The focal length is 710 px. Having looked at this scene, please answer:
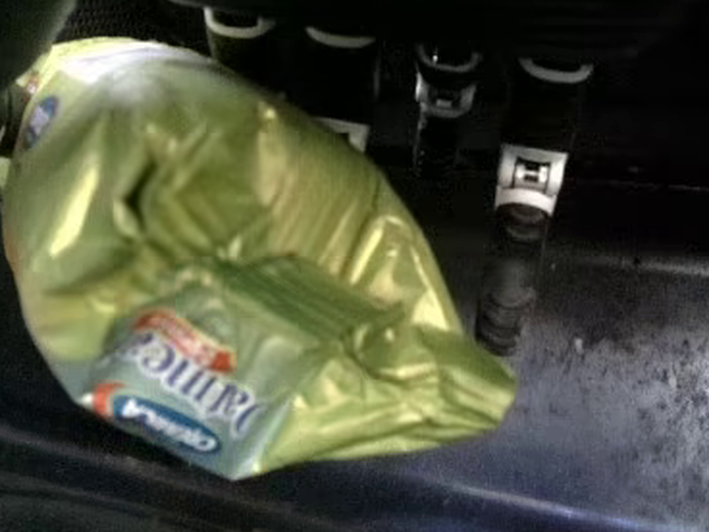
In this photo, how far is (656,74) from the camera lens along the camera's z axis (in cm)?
24.2

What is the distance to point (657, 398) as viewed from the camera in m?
0.29

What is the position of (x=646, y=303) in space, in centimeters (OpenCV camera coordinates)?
(13.3, 1.9, 30.7)

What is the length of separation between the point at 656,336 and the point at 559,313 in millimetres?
47

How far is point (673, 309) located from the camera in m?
0.30

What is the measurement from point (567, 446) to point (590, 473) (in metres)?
0.02

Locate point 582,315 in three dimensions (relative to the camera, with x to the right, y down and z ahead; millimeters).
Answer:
(106, 24, 319)

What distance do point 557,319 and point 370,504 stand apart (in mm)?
121

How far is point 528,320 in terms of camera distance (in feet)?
1.08

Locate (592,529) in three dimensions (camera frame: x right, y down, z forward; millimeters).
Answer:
(99, 113, 278)

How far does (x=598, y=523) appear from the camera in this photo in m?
0.28

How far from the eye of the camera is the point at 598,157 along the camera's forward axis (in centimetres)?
30.8

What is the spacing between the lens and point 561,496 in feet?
0.95

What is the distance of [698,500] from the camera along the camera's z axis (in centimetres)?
26.6

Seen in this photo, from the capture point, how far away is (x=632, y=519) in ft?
0.90
